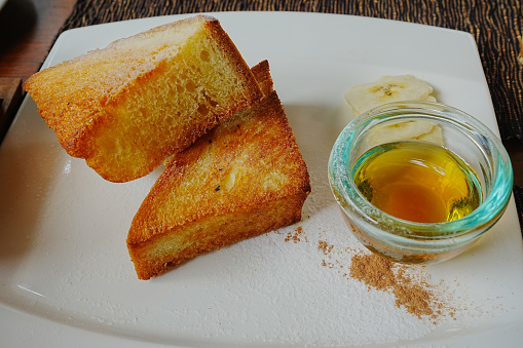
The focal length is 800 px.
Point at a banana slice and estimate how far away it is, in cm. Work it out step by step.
Location: (387, 92)
Endpoints: (345, 99), (432, 86)
Size in pixels = sqrt((432 - 345)**2 + (99 - 86)**2) = 88 px
Actual size ~ 4.5 cm
Depth = focal length * actual size / size in pixels = 800 * 4.5 / 88 = 40.9 cm
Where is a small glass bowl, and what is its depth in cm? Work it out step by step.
Location: (407, 231)
Endpoints: (331, 188), (512, 178)
Size in pixels = sqrt((512 - 331)**2 + (188 - 178)**2) = 181 px
Actual size ~ 7.3 cm
Depth = focal length * actual size / size in pixels = 800 * 7.3 / 181 = 32.3 cm
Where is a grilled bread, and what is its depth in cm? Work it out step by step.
Location: (145, 95)
Endpoints: (48, 124), (246, 65)
Size in pixels = sqrt((246 - 48)**2 + (124 - 65)**2) = 207 px
Actual size ~ 9.3 cm
Depth = focal length * actual size / size in pixels = 800 * 9.3 / 207 = 35.9 cm
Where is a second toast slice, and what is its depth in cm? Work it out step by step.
Location: (222, 188)
Endpoints: (136, 266), (290, 128)
Size in pixels = sqrt((290 - 136)**2 + (266 - 128)**2) = 207 px
Actual size ~ 9.2 cm
Depth = focal length * actual size / size in pixels = 800 * 9.2 / 207 = 35.6 cm
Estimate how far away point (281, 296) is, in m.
0.34
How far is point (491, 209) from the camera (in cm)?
31.2
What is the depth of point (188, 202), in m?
0.35
